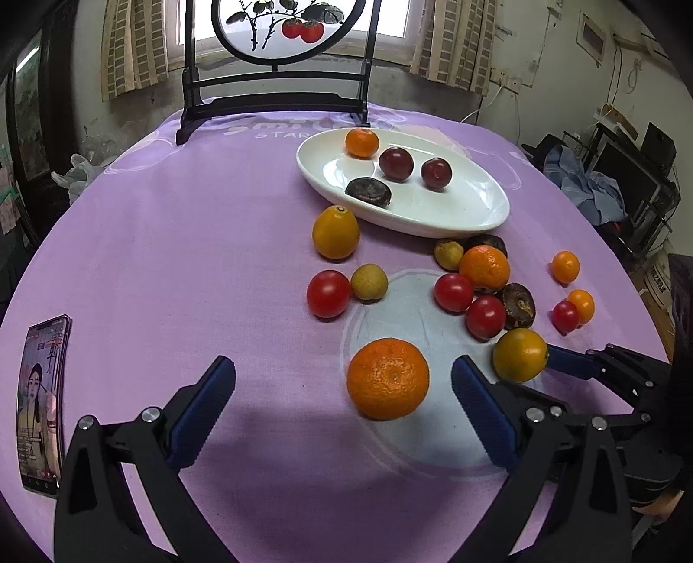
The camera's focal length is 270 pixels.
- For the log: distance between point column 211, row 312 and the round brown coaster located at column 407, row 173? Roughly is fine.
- I can't see the round brown coaster here.
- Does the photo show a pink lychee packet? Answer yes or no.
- No
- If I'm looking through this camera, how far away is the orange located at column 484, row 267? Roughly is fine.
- Depth: 0.18 metres.
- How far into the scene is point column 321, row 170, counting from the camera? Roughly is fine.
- About 0.29 metres.
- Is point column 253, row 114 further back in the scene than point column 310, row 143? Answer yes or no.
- Yes
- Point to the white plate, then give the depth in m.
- column 484, row 216, 0.27 metres
